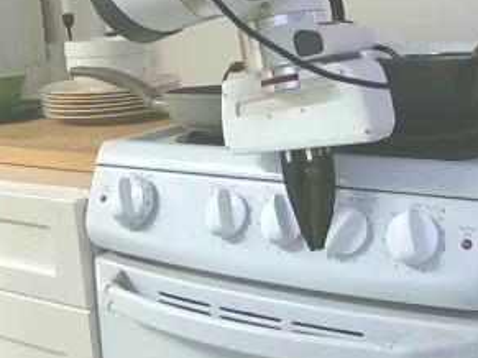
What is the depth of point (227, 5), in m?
0.53
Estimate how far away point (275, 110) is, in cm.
62.6
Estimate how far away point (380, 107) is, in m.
0.56
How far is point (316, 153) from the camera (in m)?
0.60
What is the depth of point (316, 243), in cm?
61.9
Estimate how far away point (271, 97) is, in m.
0.63
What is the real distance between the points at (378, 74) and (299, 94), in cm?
7.8
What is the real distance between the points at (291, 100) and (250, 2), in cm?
11.9
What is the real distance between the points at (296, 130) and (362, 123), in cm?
8.1
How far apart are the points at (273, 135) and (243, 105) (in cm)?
5.1
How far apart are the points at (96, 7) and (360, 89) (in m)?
0.24
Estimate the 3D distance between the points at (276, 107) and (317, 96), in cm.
5.4
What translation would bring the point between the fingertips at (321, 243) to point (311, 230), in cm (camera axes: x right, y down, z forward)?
-1.0, -1.4, -0.5
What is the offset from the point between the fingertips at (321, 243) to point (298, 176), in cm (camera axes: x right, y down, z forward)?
-2.2, -6.5, -0.5
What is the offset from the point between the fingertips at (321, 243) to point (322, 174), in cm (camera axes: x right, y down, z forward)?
0.1, -6.9, -1.7
